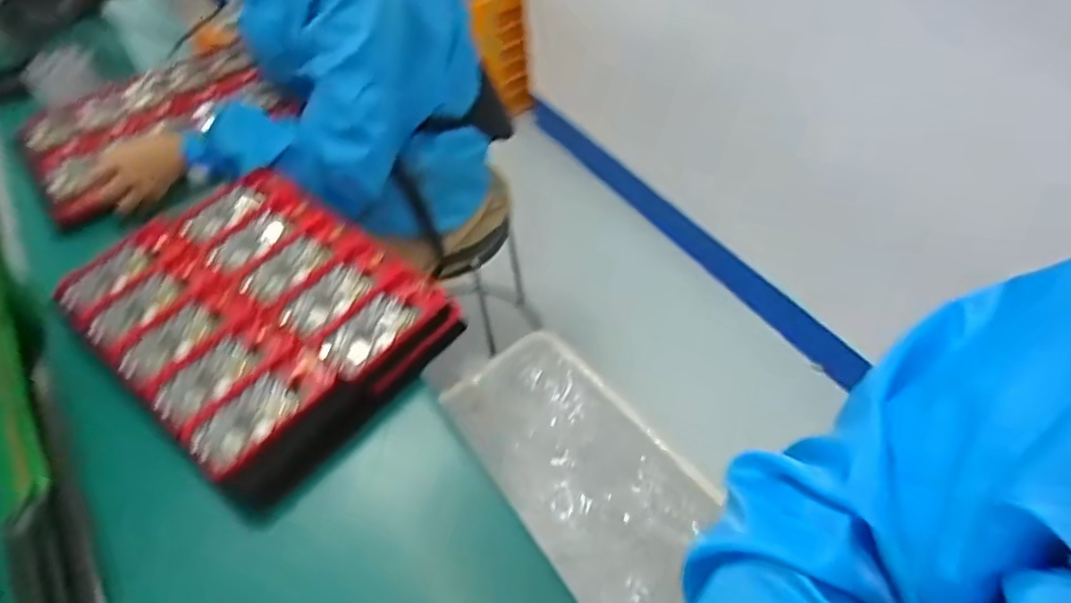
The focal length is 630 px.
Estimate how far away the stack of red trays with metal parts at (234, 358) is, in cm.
63.3
